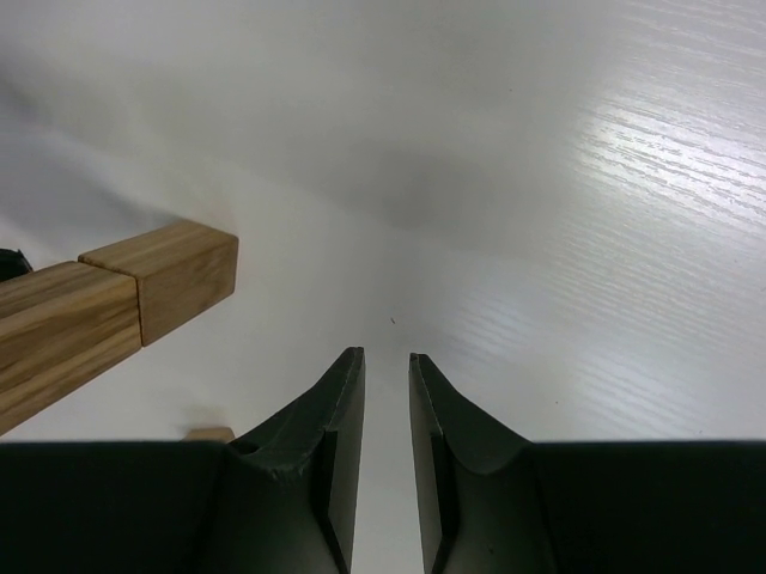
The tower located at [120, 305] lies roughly 9 cm from the fingertips.
